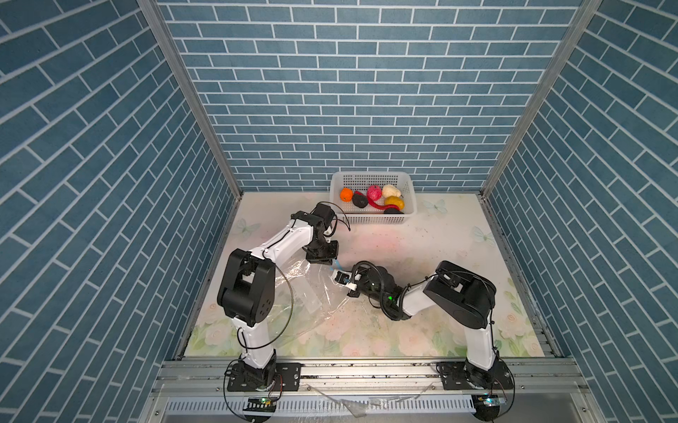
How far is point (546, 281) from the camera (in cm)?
89.8
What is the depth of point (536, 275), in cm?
93.8
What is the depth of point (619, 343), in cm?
64.7
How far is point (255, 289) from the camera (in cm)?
49.0
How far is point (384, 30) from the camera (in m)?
0.76
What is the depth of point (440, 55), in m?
0.81
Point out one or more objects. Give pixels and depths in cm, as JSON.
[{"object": "pink toy fruit", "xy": [374, 192], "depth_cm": 115.8}, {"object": "orange toy fruit", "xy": [346, 194], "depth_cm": 116.0}, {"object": "white plastic mesh basket", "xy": [346, 212], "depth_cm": 116.3}, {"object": "clear zip top bag", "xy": [309, 293], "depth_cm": 91.0}, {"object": "aluminium front rail", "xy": [171, 377], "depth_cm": 76.6}, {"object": "red toy chili pepper", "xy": [381, 207], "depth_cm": 114.9}]
